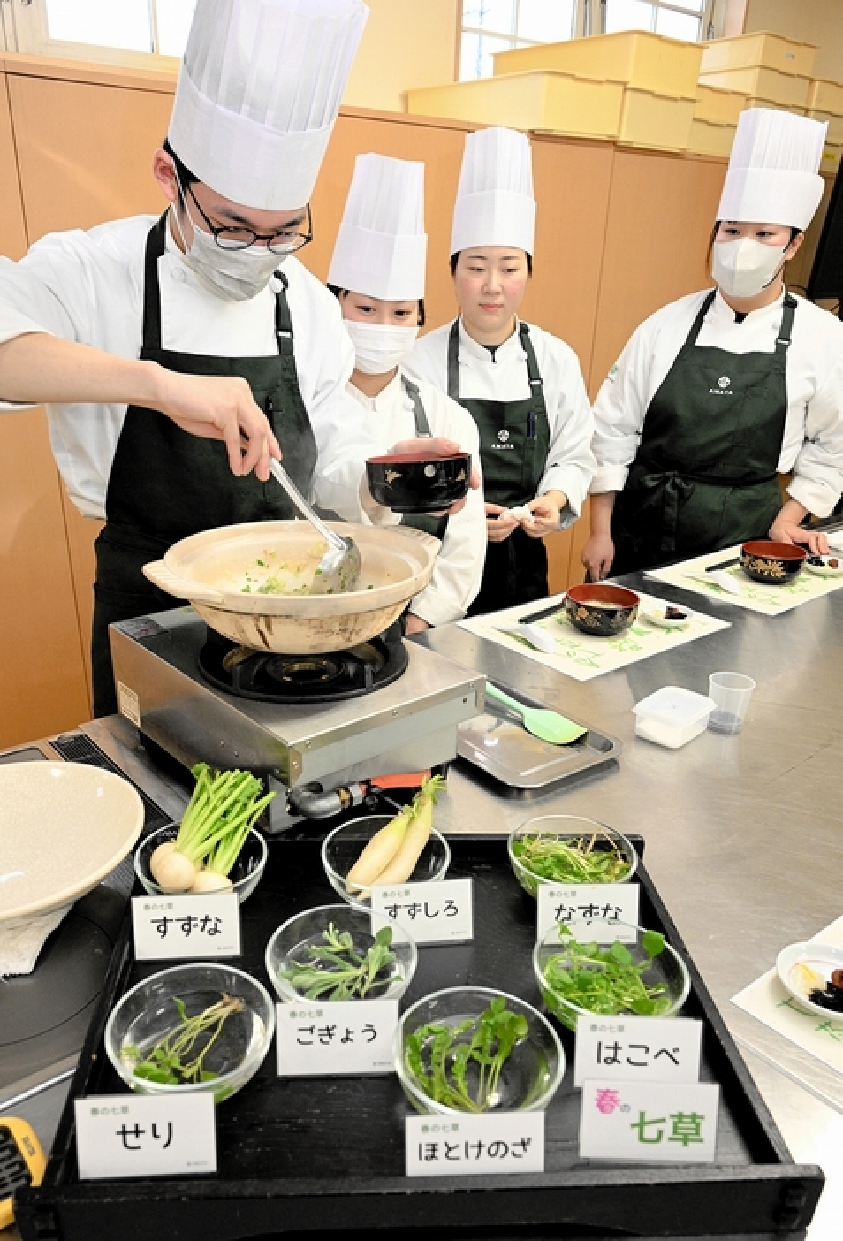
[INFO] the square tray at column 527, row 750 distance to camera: 1.51m.
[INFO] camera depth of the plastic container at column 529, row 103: 2.77m.
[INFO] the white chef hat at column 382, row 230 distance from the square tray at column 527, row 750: 0.97m.
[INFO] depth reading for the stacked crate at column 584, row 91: 2.81m.
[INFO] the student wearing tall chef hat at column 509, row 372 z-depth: 2.33m.
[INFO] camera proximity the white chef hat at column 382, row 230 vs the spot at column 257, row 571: The spot at column 257, row 571.
